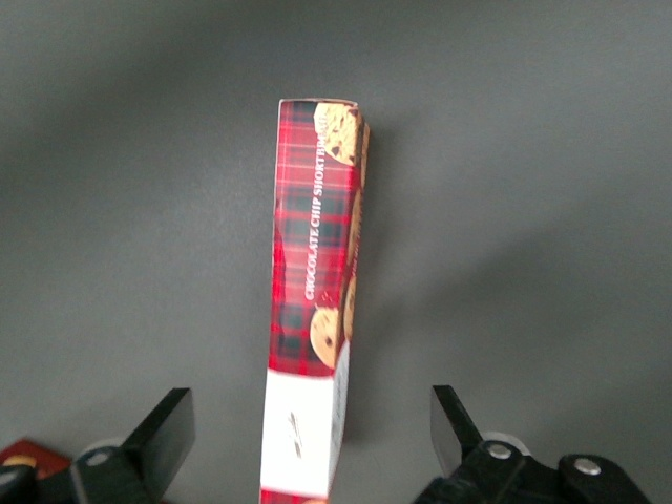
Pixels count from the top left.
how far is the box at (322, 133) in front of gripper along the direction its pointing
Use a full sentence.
Moving straight along its axis, the tool tip reaches the level of the box at (322, 133) after 2.4 in.
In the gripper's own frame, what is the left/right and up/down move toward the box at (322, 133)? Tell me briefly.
Shift 0.2 in right and 4.2 in up.
